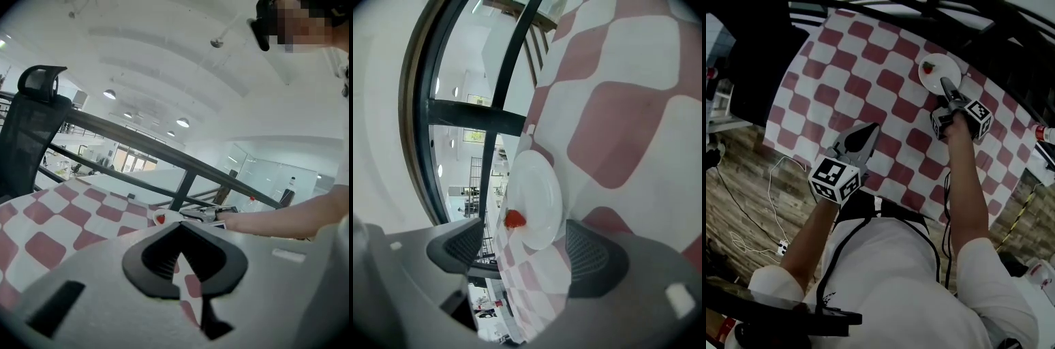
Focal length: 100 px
Answer this for the image: the plate at (538, 191) closer to the camera than pixel (553, 173)? True or false?

false

Work out how far pixel (538, 181) is from the camera's viewpoint. Use millimeters. Leave out the unit.

157

Give me the depth of the strawberry at (515, 219). Use millimeters. Leave out the unit.

152

Find the distance between pixel (552, 207) and the camera. Use millimeters. Leave out the unit.

131

the depth at pixel (455, 110)? Use millimeters. Leave out the unit.

202

In this picture, how far from the camera is pixel (551, 263)? Use millimeters. Leave out the unit.

124

